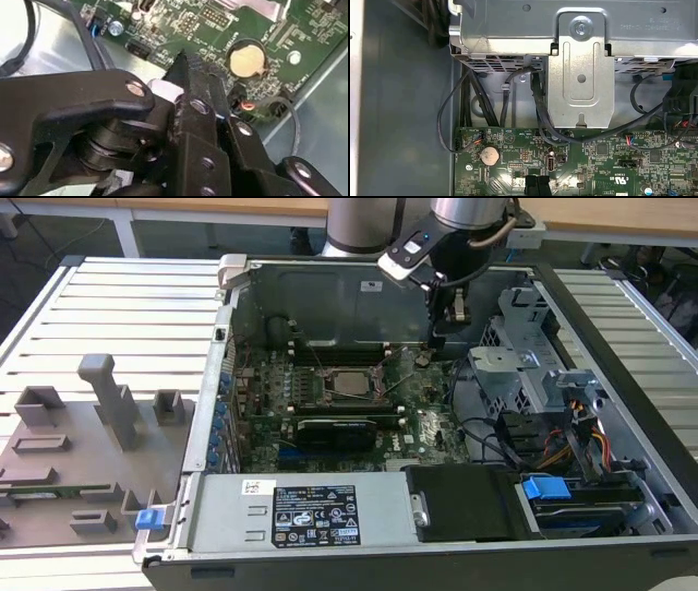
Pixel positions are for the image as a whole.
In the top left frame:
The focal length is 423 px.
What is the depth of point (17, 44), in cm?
24.7
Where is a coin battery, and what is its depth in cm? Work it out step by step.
Pixel: (247, 58)
Opposite edges: (247, 40), (247, 78)
Apparent size = 78 - 40 = 38 px
Actual size: about 2.2 cm
Distance from the camera = focal length * actual size / apparent size = 423 * 2.2 / 38 = 24.5 cm
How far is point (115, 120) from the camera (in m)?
0.108
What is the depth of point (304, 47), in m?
0.235
